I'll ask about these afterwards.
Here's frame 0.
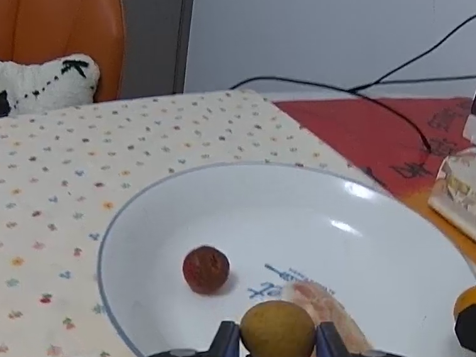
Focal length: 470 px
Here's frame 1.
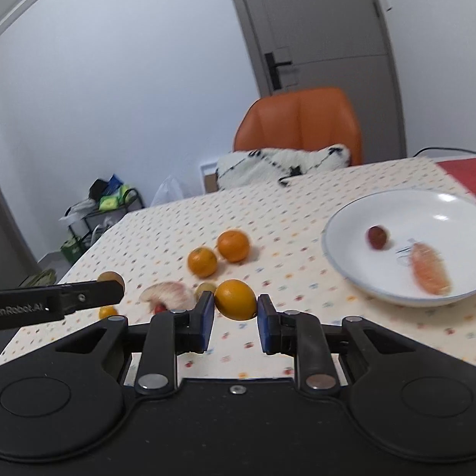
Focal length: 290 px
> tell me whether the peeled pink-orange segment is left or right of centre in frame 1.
right
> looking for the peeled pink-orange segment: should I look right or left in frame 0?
right
